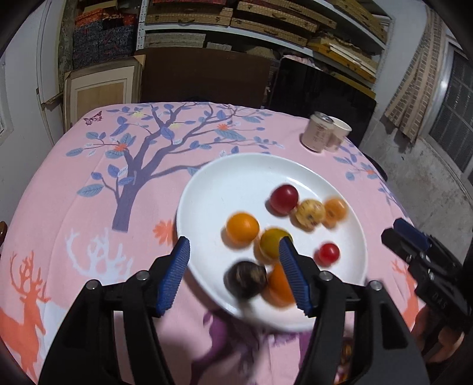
**If the camera fired its flash, would the red tomato seen at 284,198 catch more of that light than the paper cup?**
yes

**Suppose a toy car drives from the paper cup straight to the photo's left side. Does it have to cross the middle of the photo?**
yes

**If a horizontal line swept up the image from its bottom edge, which would it touch first, the red tomato seen at 284,198 or the paper cup?**
the red tomato

**Suppose a fan blew on the paper cup from the side that faces away from the centre of the picture. Which way would it get pushed, left or right?**
left

